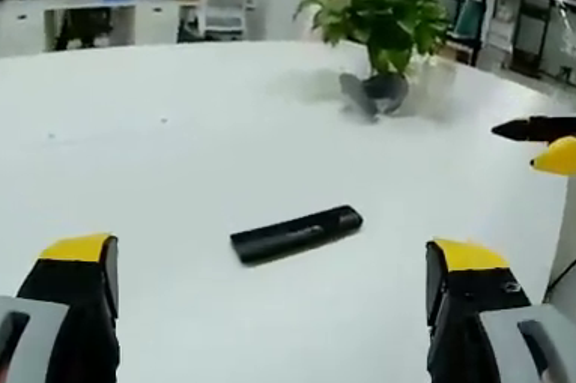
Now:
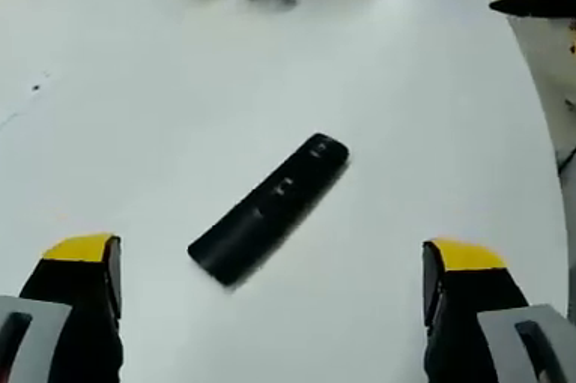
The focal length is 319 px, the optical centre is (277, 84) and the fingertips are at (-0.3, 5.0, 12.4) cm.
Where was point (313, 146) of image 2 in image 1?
[340, 212]
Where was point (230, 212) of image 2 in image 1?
[269, 227]
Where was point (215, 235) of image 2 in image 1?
[253, 235]
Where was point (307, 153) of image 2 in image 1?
[334, 215]
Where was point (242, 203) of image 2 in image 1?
[279, 225]
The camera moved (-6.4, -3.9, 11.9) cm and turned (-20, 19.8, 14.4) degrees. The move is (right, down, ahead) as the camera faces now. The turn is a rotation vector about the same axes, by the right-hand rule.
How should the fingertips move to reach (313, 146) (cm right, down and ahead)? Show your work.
Same point in image 1: (340, 212)
Lens distortion: too large to triangulate
Estimated depth ≈ 25.6 cm
Right of the camera = (x - centre x) · depth / focal length = (313 - 277) · 25.6 / 319 = 2.9 cm
Down from the camera = (y - centre y) · depth / focal length = (146 - 84) · 25.6 / 319 = 5.0 cm
Offset = (right, down, depth) - fingertips = (2.9, 5.0, 25.6) - (-0.3, 5.0, 12.4) = (3.2, 0.0, 13.2) cm
Between the fingers? no
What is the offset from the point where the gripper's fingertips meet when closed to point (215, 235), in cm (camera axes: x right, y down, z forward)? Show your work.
Same point in image 1: (253, 235)
Lens distortion: noticeable, but triangulation still works here
Corrected for the turn = (253, 235) rotated by (20, -19.8, -14.4) degrees = (168, 134)
Shift in y = 134 - 235 = -101 px
Pixels from centre = 134 - 84 = 50 px
Depth = (focal length · move down - pixels from centre · move ahead) / shift = (319 · (-3.9) - 50 · 11.9) / (-101) = (-1244.1 - 595) / (-101) = -1839.1 / (-101) = 18.2 cm
Right of the camera ≈ -3.9 cm
Down from the camera ≈ 9.5 cm
Offset = (right, down, depth) - fingertips = (-3.9, 9.5, 18.2) - (-0.3, 5.0, 12.4) = (-3.6, 4.5, 5.8) cm
Between the fingers? no
